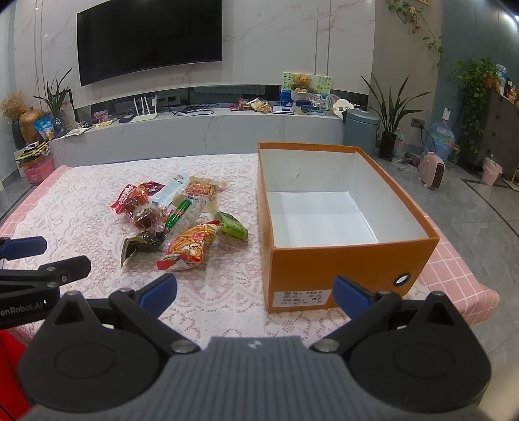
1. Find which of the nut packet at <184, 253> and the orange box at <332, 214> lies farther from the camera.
It would be the orange box.
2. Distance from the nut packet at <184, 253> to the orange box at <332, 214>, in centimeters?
Just about 29.0cm.
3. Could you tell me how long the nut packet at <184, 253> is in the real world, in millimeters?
I make the nut packet at <184, 253> about 106mm.
